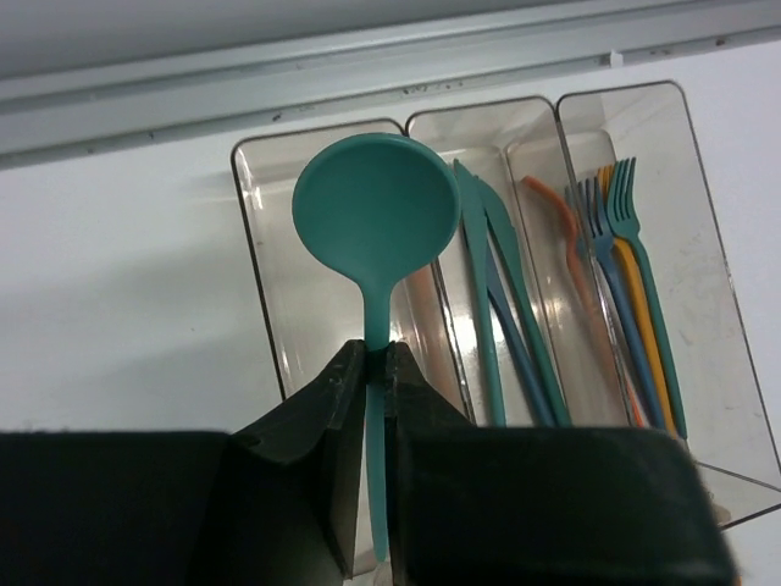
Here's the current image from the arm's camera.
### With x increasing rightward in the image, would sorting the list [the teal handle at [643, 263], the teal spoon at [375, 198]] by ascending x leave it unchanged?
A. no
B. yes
A

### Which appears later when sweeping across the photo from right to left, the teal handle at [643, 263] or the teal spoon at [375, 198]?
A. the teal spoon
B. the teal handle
A

